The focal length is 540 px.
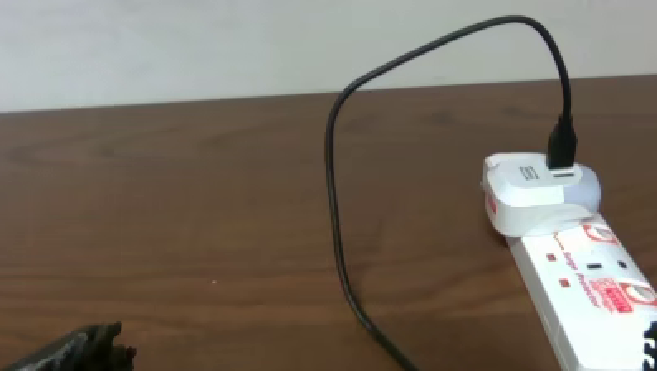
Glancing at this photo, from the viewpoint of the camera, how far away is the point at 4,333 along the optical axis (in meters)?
0.348

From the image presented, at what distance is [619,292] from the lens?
27.3 cm

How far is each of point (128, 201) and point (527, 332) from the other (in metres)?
0.330

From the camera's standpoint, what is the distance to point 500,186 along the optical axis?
1.092 ft

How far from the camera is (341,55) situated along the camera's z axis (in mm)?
588

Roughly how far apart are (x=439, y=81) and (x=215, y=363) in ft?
1.349

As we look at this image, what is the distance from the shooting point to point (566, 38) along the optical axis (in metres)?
0.568

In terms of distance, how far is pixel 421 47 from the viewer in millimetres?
578

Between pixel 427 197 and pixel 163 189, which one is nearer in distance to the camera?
pixel 427 197

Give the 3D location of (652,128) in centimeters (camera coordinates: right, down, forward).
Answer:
(30.3, -5.3, 47.5)

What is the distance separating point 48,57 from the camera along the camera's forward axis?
1.967ft

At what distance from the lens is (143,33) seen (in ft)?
1.912

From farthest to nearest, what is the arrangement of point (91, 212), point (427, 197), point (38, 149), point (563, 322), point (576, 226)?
point (38, 149)
point (91, 212)
point (427, 197)
point (576, 226)
point (563, 322)

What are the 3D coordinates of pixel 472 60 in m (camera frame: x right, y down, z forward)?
(0.161, -0.139, 0.585)

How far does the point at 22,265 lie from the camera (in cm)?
40.4

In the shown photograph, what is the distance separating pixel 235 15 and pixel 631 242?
432mm

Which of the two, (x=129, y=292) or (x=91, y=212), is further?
(x=91, y=212)

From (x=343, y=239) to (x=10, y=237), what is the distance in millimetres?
261

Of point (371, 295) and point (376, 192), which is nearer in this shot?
point (371, 295)

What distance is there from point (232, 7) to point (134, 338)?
14.28 inches

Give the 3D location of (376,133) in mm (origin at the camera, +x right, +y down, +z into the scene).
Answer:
(47, -51, 516)

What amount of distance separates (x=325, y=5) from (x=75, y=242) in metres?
0.328

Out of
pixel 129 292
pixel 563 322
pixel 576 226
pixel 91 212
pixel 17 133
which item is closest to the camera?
pixel 563 322
